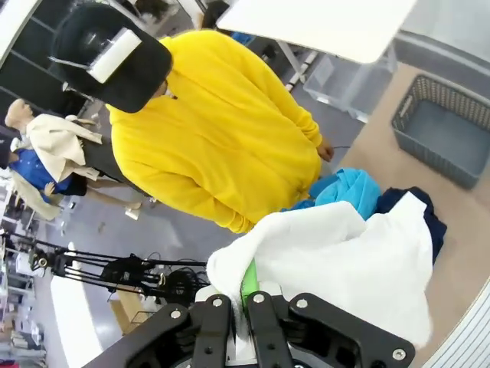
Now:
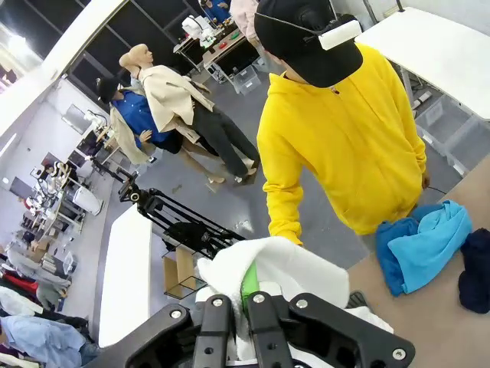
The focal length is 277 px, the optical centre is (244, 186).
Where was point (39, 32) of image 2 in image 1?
out of view
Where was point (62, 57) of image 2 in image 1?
out of view
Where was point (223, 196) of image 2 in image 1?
[145, 220]
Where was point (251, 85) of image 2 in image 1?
hidden
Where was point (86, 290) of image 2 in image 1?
[60, 355]
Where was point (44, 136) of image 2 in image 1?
out of view
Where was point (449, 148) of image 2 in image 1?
[348, 101]
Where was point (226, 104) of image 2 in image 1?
hidden
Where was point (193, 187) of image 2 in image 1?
[115, 220]
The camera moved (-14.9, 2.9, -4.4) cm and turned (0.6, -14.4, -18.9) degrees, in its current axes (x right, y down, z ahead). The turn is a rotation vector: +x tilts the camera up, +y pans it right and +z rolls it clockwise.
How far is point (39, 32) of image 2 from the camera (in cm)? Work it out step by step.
In image 1: out of view, so can't triangulate
Depth: about 368.3 cm
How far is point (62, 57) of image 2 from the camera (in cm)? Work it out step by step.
In image 1: out of view, so can't triangulate
Depth: about 419.4 cm
